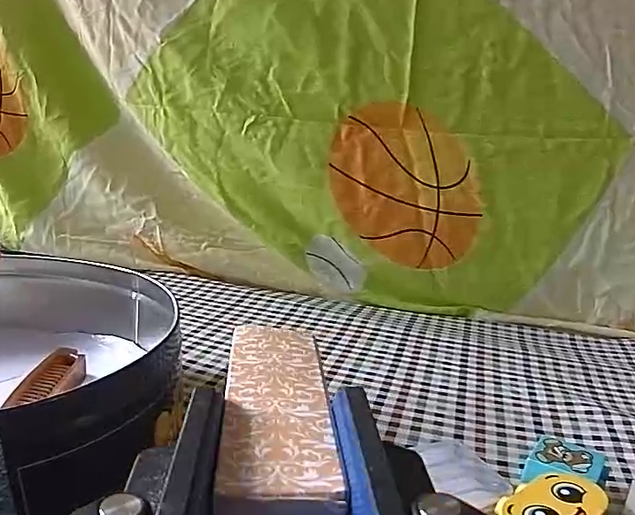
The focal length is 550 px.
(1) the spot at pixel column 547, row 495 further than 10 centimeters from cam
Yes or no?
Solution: yes
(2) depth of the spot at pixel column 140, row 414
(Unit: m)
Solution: 0.21 meters
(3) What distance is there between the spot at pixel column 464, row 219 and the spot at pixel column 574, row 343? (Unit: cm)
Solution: 17 centimeters
